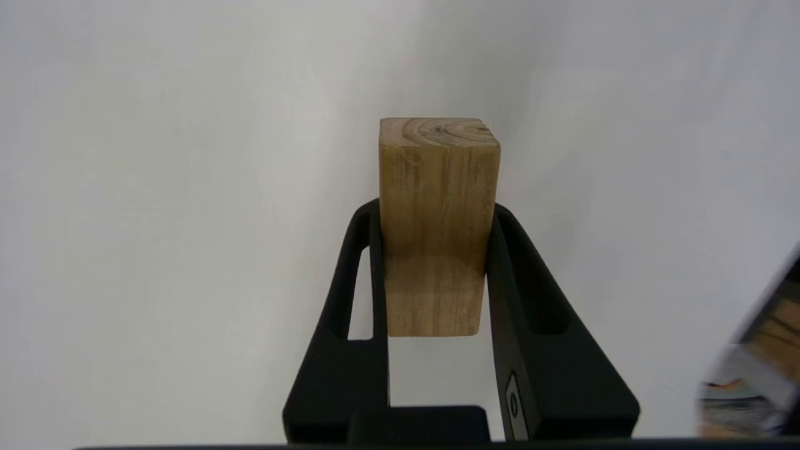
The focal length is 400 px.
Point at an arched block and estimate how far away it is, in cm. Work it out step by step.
Pixel: (438, 219)
Edges: (380, 227), (490, 227)
Span in pixels = 490 - 380 = 110 px
Actual span ≈ 2.8 cm
Depth = focal length * actual span / span in pixels = 400 * 2.8 / 110 = 10.2 cm
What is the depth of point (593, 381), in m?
0.067
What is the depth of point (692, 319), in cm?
21.9
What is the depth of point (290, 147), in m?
0.182
